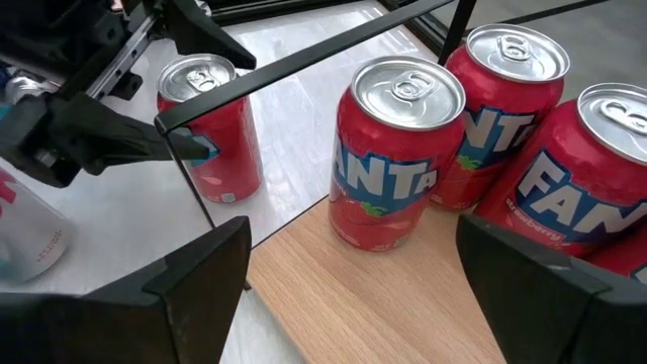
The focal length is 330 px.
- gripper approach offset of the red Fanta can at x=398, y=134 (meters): 0.051
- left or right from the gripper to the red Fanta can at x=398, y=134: right
